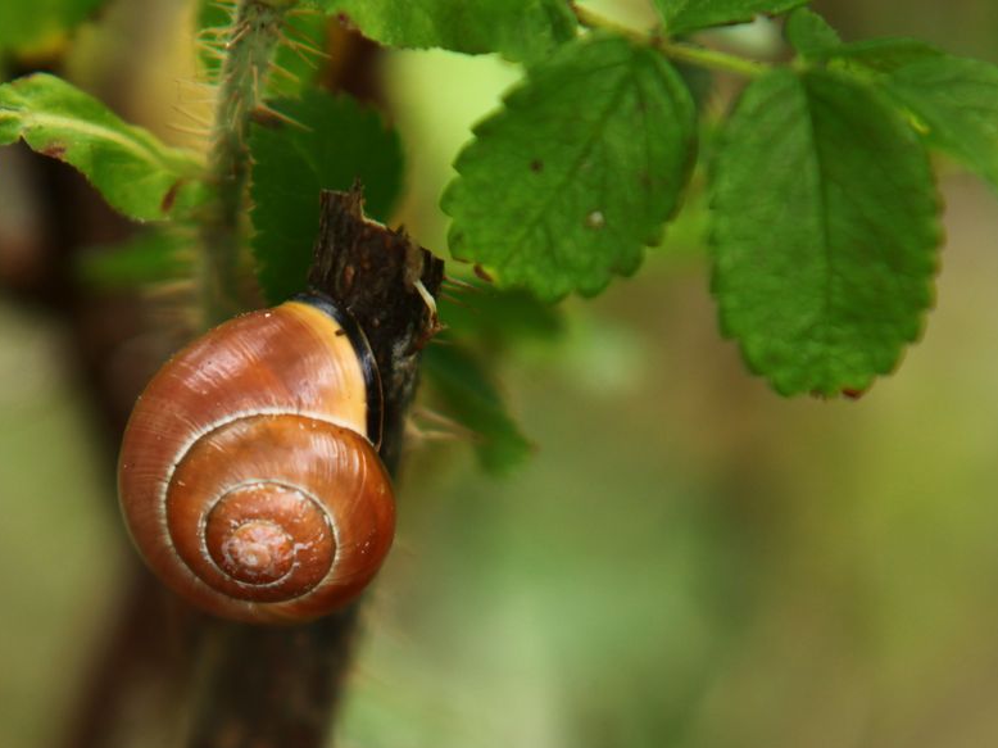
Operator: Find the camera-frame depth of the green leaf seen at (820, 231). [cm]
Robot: roughly 11.7 cm
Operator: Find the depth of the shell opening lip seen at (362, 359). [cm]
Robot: roughly 13.0 cm
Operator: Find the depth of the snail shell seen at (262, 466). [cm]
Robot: roughly 13.2 cm
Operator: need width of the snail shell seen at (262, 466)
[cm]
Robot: roughly 1.8 cm
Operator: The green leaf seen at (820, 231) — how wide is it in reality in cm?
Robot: roughly 1.4 cm
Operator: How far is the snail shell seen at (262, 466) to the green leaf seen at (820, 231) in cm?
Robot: roughly 4.2 cm
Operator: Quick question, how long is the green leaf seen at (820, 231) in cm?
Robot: roughly 2.0 cm
